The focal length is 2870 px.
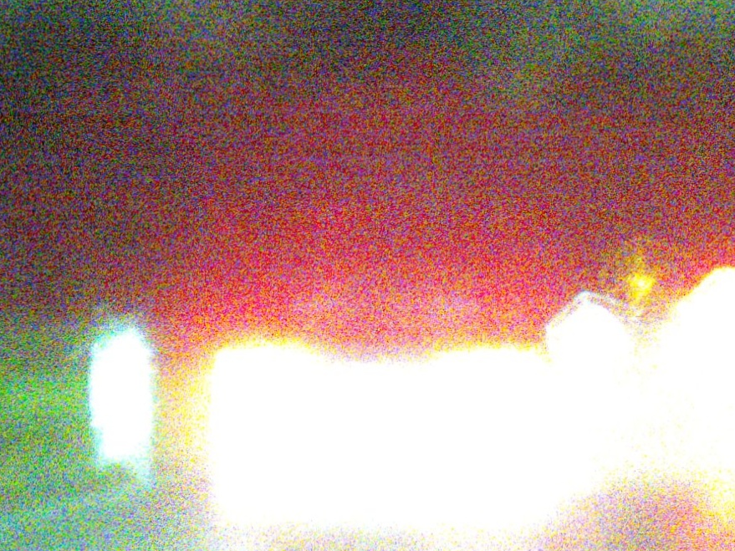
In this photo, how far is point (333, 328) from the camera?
14.3 metres

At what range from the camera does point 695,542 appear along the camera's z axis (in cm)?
1692

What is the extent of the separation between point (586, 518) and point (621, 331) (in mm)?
26096

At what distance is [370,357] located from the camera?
14.1 m

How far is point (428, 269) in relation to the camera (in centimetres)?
1422

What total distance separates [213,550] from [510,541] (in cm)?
146

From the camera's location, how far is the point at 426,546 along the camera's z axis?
46.0ft

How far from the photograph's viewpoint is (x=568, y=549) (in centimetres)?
1466

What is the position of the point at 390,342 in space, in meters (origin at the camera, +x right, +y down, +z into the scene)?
(0.12, 0.33, 14.21)

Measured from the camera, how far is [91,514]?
60.3ft

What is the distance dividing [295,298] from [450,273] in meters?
0.79

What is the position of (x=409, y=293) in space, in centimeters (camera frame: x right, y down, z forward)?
(21, 9, 1431)

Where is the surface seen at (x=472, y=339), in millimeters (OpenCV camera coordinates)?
(521, 315, 14244)

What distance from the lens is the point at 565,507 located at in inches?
555

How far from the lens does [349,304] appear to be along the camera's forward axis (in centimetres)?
1452
